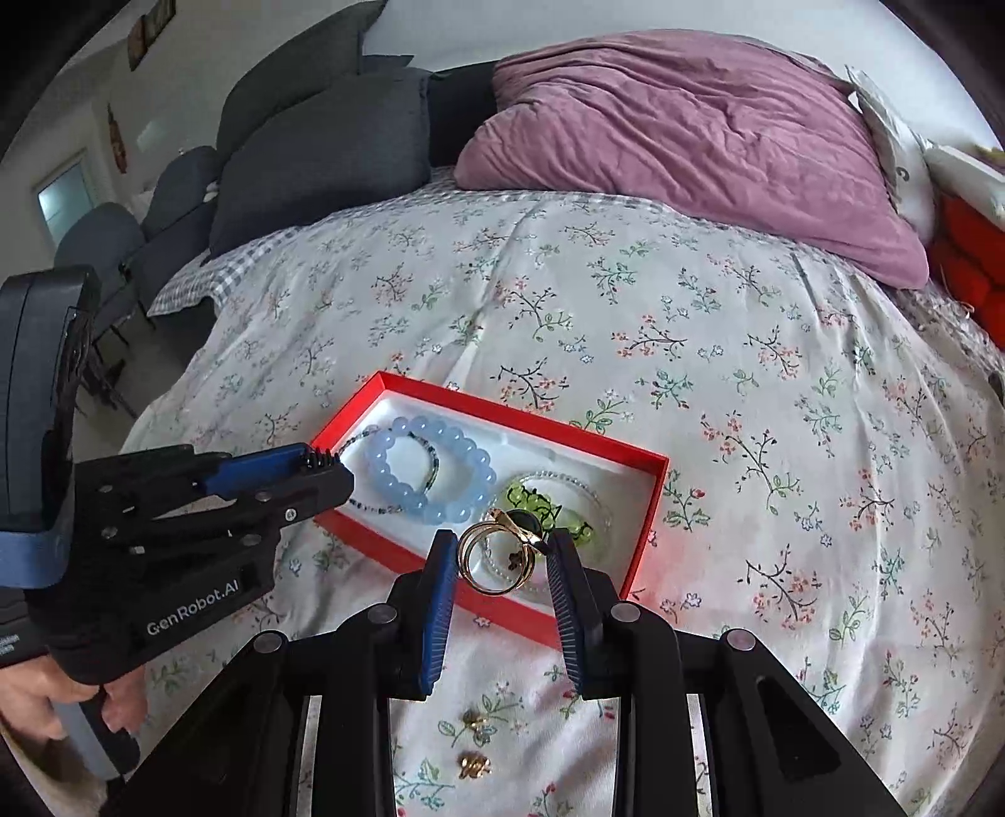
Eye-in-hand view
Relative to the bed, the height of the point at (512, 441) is 3.2 cm.
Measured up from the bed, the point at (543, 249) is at 2.9 cm.
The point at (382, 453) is 3.6 cm above the bed.
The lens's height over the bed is 19.8 cm.
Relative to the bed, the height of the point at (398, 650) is 12.1 cm.
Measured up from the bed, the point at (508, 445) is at 3.1 cm.
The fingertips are 7.3 cm off the bed.
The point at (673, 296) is 1.6 cm above the bed.
